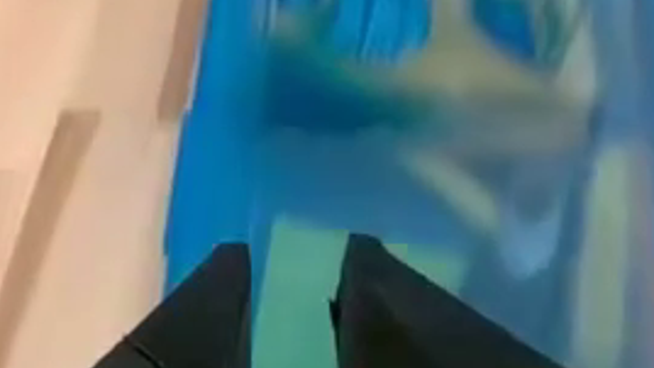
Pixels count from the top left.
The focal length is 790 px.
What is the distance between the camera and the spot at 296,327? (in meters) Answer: About 0.217 m
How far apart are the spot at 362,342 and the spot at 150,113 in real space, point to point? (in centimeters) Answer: About 18.1 cm
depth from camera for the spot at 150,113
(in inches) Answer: About 10.1 in
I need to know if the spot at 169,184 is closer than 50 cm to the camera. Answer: Yes
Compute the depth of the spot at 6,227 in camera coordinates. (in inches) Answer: About 9.6 in
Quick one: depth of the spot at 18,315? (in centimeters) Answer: About 23.1 cm
